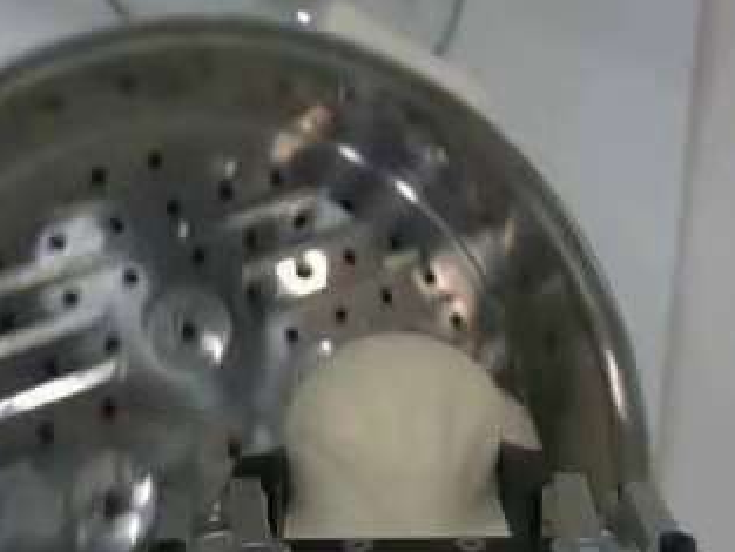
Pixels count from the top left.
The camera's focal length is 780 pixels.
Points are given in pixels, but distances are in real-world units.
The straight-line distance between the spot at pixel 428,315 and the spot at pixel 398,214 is 1.9 inches.
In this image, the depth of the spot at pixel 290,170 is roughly 13.8 inches.
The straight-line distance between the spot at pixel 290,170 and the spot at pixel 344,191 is 1.0 inches.
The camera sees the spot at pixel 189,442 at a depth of 12.2 inches.
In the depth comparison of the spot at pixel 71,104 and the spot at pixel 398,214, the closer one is the spot at pixel 71,104.
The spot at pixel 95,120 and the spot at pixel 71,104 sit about 0.8 inches from each other.
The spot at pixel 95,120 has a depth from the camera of 12.7 inches.
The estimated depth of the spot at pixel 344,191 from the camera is 14.0 inches.
